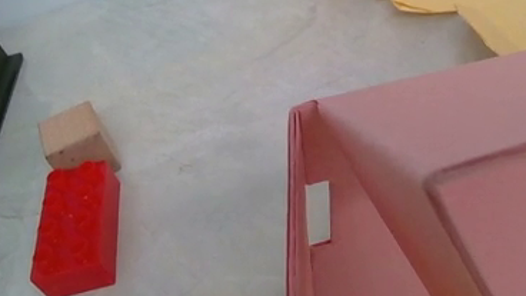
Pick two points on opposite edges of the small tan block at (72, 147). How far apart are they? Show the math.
True size ≈ 3.1 cm
Edges: (48, 159), (106, 133)
Apparent size = √((106 − 48)² + (159 − 133)²) = 64 px
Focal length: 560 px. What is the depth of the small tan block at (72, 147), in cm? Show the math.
Depth = focal length × true size ÷ apparent size = 560 × 3.1 ÷ 64 = 27.1 cm
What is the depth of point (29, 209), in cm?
30.0
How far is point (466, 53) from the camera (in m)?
0.318
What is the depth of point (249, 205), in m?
0.274
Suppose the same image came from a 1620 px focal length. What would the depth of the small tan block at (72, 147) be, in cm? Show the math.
Depth = focal length × true size ÷ apparent size = 1620 × 3.1 ÷ 64 = 78.5 cm
